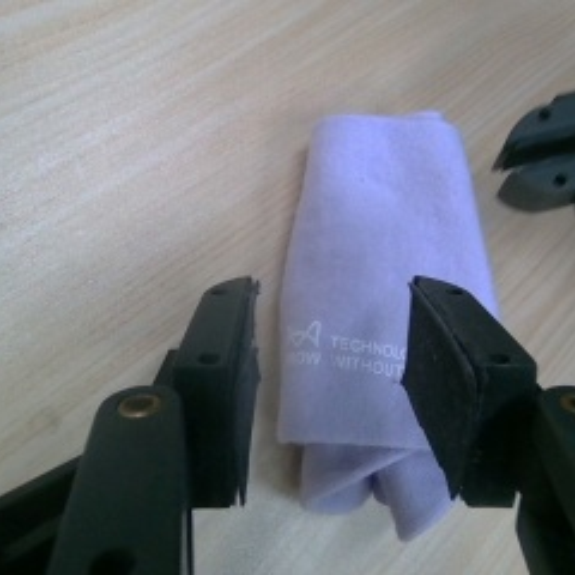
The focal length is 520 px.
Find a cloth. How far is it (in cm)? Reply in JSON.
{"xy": [382, 240], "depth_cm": 13.2}
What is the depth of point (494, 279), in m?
0.182
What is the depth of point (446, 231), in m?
0.133
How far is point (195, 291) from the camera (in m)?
0.132
